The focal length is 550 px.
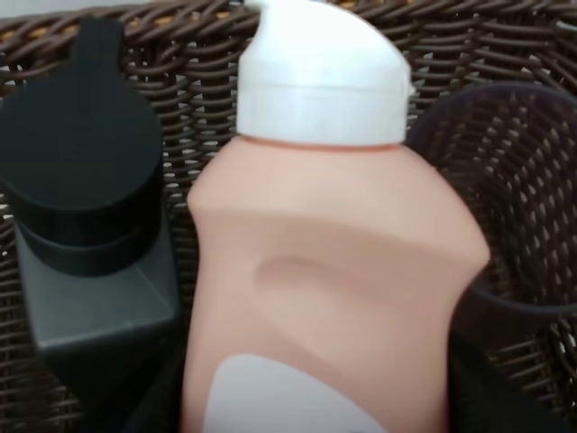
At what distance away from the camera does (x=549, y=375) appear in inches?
10.18

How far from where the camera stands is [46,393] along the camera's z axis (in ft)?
0.755

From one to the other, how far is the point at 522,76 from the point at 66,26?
204 millimetres

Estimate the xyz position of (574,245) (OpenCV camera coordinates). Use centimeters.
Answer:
(12.3, 1.4, 23.7)

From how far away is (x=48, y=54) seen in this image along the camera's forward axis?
0.701ft

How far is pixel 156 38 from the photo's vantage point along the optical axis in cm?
22.0

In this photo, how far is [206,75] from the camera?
0.238m

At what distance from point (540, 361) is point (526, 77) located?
135 millimetres

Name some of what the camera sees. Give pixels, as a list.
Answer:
- pink bottle [325,289]

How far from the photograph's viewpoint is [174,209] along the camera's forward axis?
0.886ft

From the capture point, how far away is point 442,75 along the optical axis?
264mm

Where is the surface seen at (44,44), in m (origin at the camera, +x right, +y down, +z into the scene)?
(-0.093, -0.064, 0.211)

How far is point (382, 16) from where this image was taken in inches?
9.60
